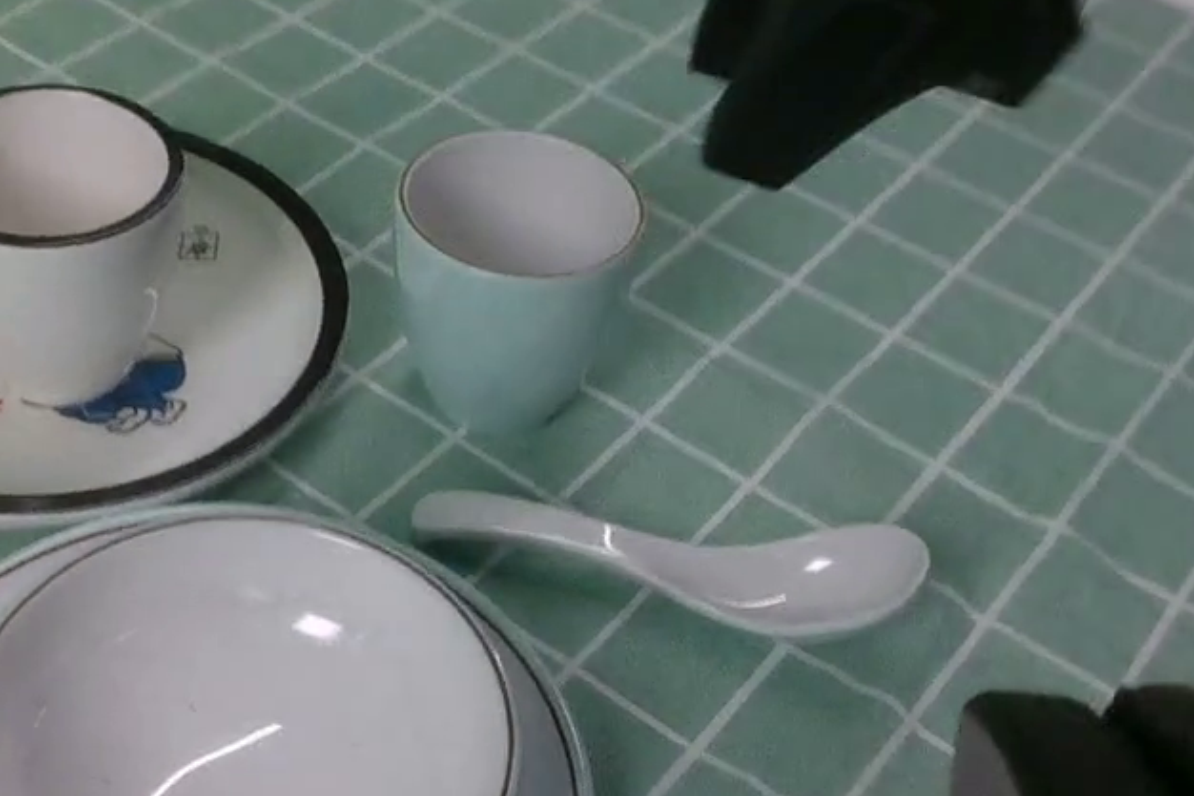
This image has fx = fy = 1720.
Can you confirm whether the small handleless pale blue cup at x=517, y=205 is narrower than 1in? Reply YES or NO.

NO

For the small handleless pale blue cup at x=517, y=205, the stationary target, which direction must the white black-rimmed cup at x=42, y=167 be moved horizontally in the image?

right

